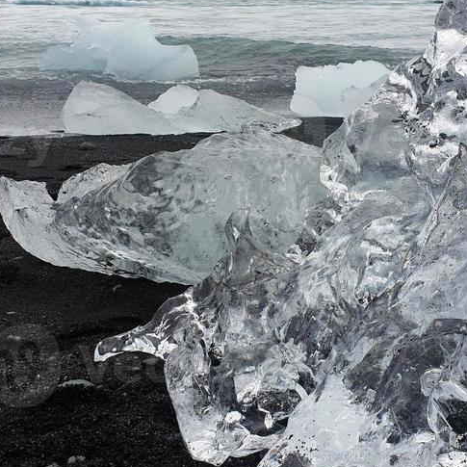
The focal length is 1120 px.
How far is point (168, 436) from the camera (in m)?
2.850
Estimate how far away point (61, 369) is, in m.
3.064
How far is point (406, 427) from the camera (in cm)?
252.7
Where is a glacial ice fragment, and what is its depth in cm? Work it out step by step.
Location: (167, 207)
Edges: (11, 233), (317, 181)
Span in pixels = sqrt((317 - 11)**2 + (233 - 181)**2) = 310 px
Physical span ~ 95.0 cm
Distance = focal length * physical span / span in pixels = 1120 * 95.0 / 310 = 343.2 cm
